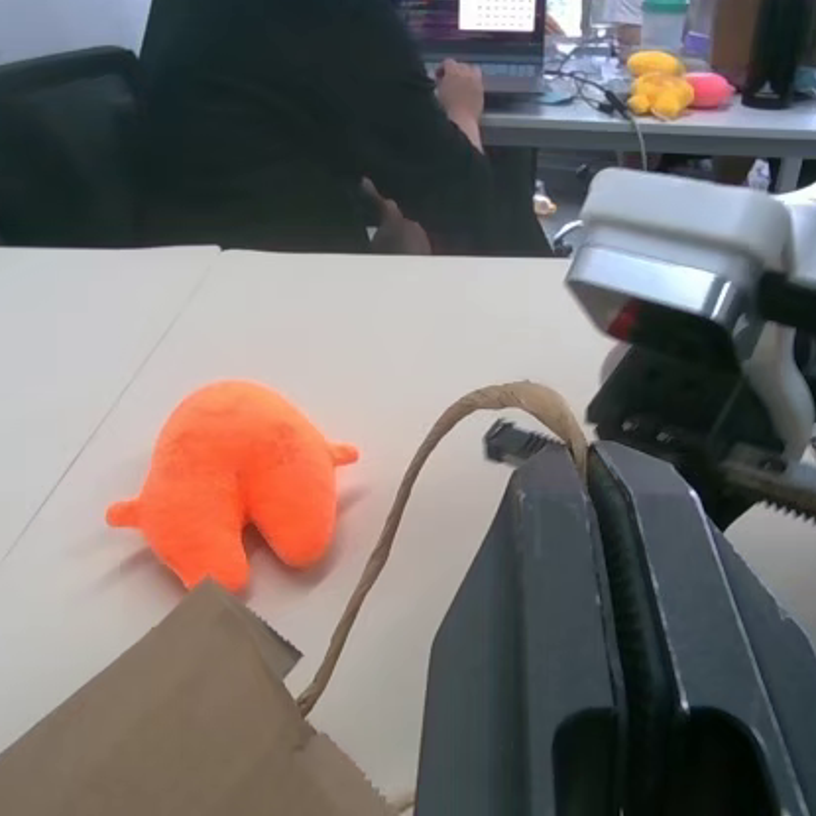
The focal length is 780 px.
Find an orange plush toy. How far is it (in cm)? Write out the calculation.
Pixel: (242, 457)
Edge pixels: (181, 577), (299, 412)
Span in pixels = sqrt((299 - 181)**2 + (577 - 412)**2) = 203 px
Actual span ~ 9.4 cm
Distance = focal length * actual span / span in pixels = 780 * 9.4 / 203 = 36.1 cm
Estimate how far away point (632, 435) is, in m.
0.24
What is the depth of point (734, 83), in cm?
120.1
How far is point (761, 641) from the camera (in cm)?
6.3
